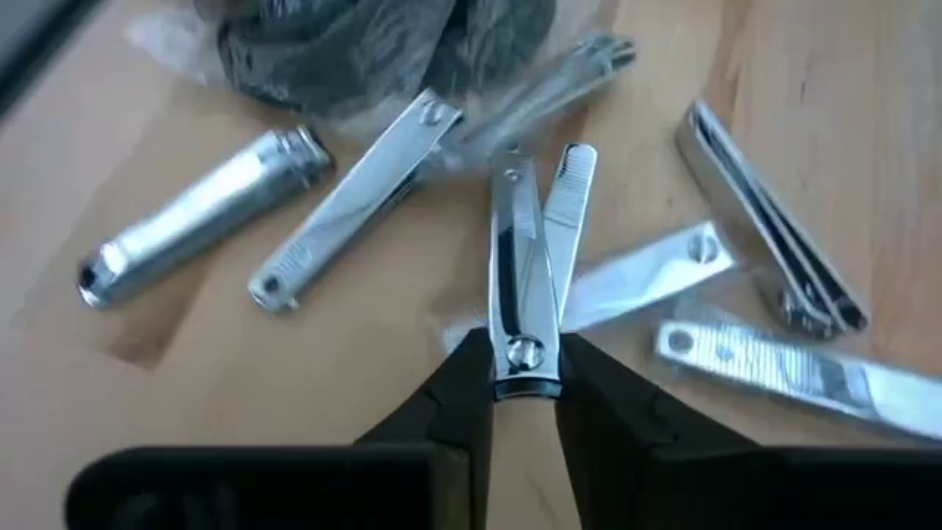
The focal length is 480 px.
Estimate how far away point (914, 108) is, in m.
0.165
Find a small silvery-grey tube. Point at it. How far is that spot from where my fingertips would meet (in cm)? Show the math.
Where the fingertips would meet: pixel (519, 349), depth ~ 10.9 cm
Small silvery-grey tube: pixel (283, 162), depth ~ 14.4 cm
Ahead = object depth - fingertip depth = 14.4 - 10.9 = 3.5 cm
Right of the fingertips ~ -6.8 cm
Down from the fingertips ~ -5.1 cm
Distance = sqrt(ahead**2 + right**2 + down**2) = sqrt(3.5**2 + (-6.8)**2 + (-5.1)**2) = 9.2 cm
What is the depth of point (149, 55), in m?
0.173
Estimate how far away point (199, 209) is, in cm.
13.8
